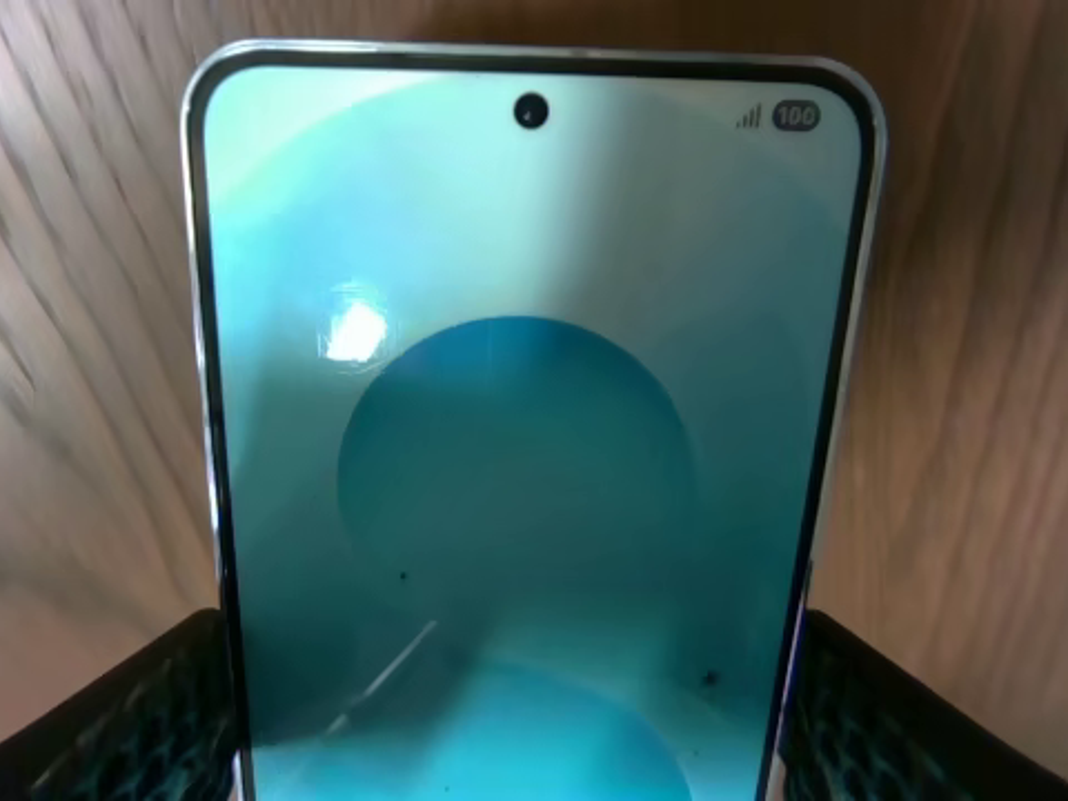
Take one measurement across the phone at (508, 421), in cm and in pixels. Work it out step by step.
True size ≈ 7.0 cm
Endpoints: (205, 421), (833, 421)
Size in the image = 833 − 205 = 628 px
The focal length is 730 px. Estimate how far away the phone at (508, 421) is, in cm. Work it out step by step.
Distance from the camera = focal length × true size ÷ size in the image = 730 × 7.0 ÷ 628 = 8.1 cm
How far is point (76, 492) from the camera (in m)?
0.150
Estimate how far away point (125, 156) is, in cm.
12.1
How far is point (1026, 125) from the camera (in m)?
0.149
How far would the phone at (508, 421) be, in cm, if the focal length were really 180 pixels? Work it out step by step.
Distance from the camera = focal length × true size ÷ size in the image = 180 × 7.0 ÷ 628 = 2.0 cm
